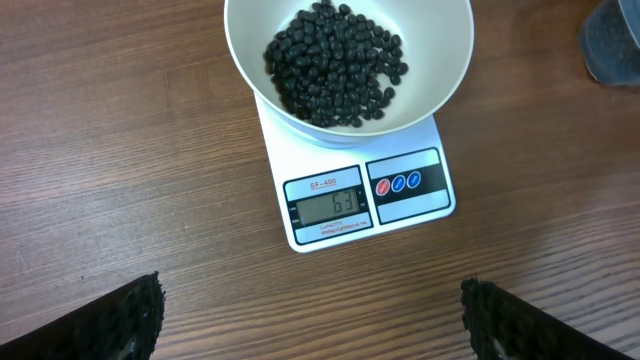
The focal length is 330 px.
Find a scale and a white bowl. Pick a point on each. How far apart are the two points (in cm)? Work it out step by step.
Scale: at (370, 189), depth ≈ 28.0 cm
White bowl: at (432, 23), depth ≈ 25.6 cm
Offset in the image plane ≈ 14.0 cm
Depth offset = 28.0 - 25.6 = 2.4 cm
Straight-line distance = √(offset in the image plane² + depth offset²) = √(14.0² + 2.4²) = 14.2 cm
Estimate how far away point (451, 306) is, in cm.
28.8
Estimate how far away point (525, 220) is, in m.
0.306
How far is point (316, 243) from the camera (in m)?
0.273
